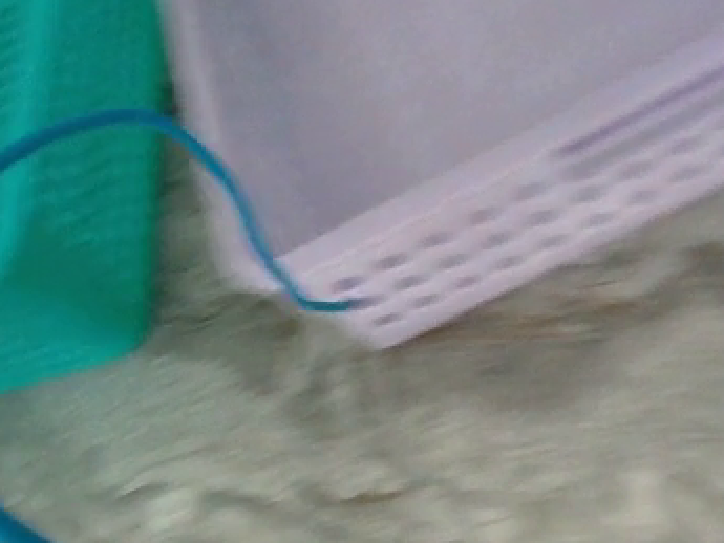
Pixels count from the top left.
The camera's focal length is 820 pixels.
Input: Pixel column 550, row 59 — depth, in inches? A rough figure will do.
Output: 12 inches.
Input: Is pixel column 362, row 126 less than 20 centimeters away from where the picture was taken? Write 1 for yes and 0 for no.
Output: 0
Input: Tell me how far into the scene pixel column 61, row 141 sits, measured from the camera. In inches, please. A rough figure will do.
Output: 12 inches.
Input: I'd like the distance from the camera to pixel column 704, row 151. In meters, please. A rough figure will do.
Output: 0.24 meters.
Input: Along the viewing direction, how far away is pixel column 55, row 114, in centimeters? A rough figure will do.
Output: 28 centimeters.
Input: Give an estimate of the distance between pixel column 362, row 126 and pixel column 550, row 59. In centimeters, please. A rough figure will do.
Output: 8 centimeters.
